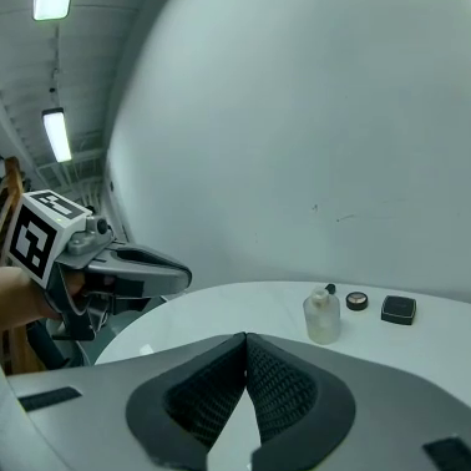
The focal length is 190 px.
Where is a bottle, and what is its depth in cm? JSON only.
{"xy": [323, 317], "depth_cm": 31.0}
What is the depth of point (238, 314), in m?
0.48
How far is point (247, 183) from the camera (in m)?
0.60
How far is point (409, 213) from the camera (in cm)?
31.8
